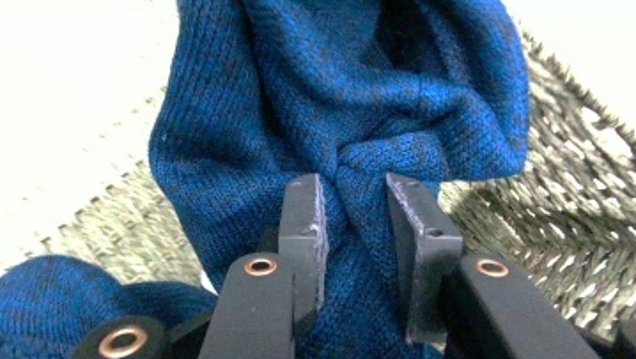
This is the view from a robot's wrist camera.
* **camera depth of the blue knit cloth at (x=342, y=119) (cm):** 10
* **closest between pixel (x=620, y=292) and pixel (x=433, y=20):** pixel (x=433, y=20)
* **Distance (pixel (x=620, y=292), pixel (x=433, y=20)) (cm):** 14
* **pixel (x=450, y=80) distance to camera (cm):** 10
